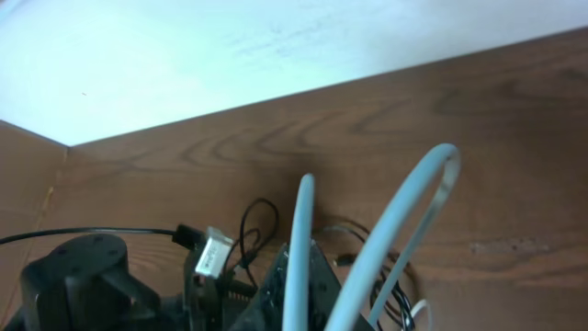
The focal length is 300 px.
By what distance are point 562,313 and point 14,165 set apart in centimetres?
118.0

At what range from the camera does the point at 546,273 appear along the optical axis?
34.9 centimetres

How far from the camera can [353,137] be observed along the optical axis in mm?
522

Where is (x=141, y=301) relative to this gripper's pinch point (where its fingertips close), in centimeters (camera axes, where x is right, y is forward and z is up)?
(-13.6, 17.4, -8.9)

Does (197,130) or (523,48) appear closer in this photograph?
(523,48)

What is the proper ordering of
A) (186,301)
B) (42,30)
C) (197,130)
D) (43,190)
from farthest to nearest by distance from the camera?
1. (43,190)
2. (197,130)
3. (42,30)
4. (186,301)

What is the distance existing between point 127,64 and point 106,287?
465mm

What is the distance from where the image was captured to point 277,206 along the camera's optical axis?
21.13 inches

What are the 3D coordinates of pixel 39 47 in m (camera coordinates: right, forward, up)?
(-0.456, 0.534, 0.211)

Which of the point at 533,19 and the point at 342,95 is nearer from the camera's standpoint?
the point at 533,19

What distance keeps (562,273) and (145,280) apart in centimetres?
67.3

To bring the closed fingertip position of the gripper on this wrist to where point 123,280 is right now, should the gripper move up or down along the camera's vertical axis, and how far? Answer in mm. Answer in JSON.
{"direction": "down", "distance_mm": 62}

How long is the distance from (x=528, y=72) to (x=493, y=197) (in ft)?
0.662

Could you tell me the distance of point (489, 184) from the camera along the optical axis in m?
0.408

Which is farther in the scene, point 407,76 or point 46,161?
point 46,161

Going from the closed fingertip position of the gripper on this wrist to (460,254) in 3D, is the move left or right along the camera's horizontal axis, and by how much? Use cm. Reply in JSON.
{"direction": "right", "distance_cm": 22.5}

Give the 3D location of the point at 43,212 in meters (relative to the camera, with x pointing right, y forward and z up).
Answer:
(-0.717, 0.854, -0.141)

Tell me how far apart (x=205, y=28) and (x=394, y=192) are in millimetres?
393

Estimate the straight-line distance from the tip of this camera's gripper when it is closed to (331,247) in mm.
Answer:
391

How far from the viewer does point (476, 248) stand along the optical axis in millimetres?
387

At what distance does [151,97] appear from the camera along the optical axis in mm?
654

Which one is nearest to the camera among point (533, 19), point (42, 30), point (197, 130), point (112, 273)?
point (112, 273)

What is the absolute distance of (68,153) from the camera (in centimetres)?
91.7

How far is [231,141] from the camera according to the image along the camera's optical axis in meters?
0.642

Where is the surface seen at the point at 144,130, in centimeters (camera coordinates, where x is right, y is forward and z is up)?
(-39.0, 79.1, 9.1)

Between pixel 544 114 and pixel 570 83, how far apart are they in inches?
2.21

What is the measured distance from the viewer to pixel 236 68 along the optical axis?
21.84 inches
